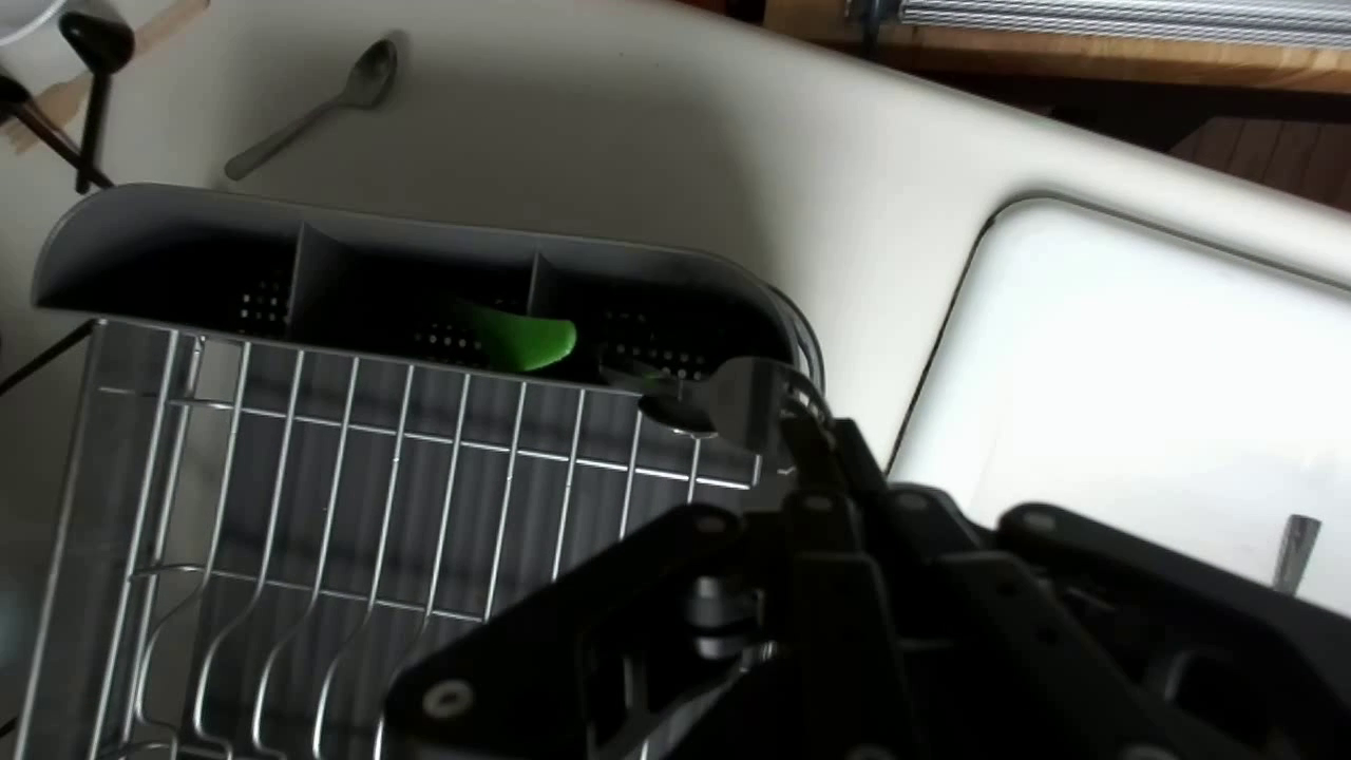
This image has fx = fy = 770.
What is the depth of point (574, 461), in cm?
38.9
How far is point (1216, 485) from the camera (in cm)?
39.0
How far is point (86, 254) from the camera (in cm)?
32.6
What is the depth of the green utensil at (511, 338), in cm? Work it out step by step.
Physical size ≈ 2.2 cm
Edges: (505, 371), (516, 314)
Apparent size = √((516 - 505)² + (371 - 314)²) = 58 px
Distance = focal length · physical size / apparent size = 770 · 2.2 / 58 = 29.2 cm
